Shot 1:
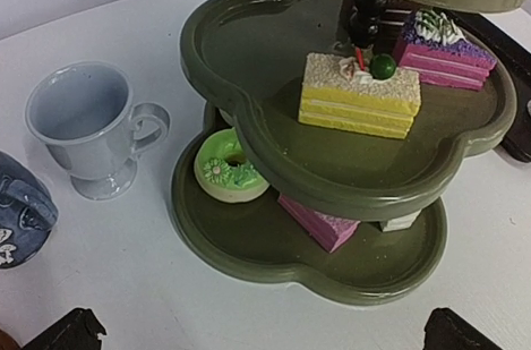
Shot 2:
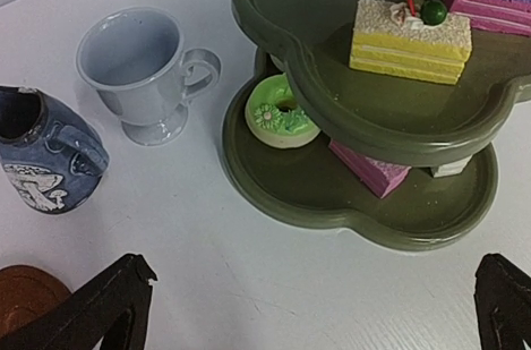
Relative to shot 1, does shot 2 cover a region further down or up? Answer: down
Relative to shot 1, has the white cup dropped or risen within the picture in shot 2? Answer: risen
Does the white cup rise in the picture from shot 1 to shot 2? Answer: yes
